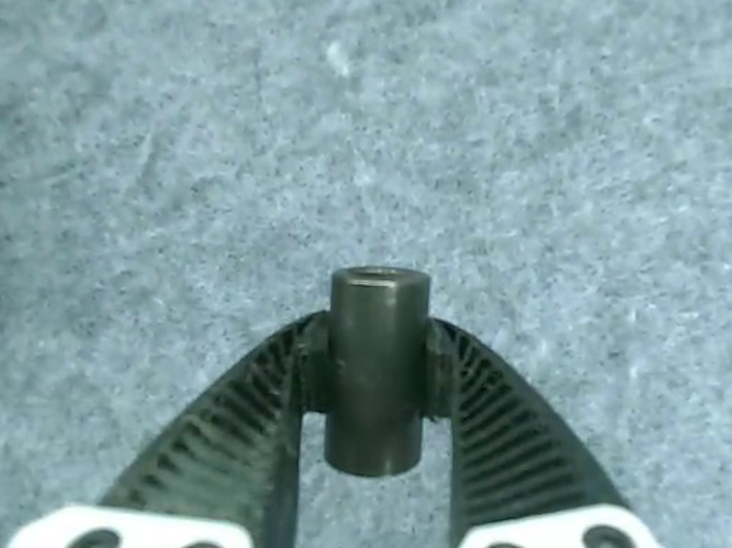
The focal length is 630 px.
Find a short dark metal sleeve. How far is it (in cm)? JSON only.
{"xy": [377, 303], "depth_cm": 11.2}
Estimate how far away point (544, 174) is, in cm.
15.5
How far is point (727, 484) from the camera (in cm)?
14.8
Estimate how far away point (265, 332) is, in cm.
16.1
